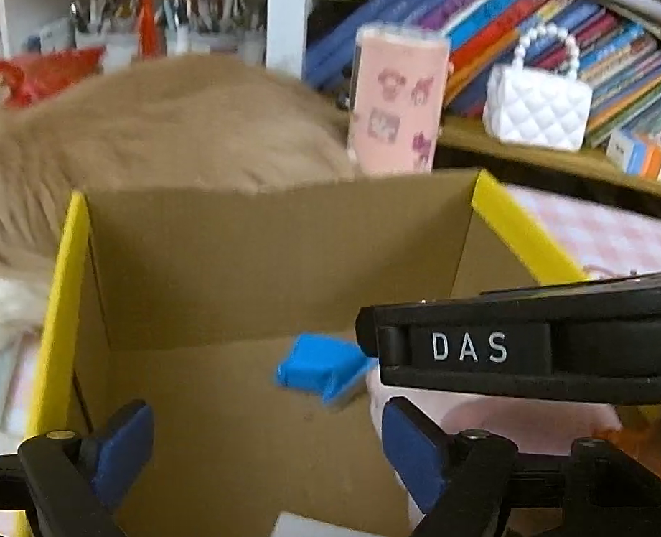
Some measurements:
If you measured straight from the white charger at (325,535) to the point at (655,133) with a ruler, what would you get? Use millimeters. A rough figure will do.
646
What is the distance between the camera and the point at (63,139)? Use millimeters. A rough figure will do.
349
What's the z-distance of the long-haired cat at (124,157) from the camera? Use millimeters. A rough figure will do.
366
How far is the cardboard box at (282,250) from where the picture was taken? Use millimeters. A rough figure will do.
306
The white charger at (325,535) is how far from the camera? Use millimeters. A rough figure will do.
239
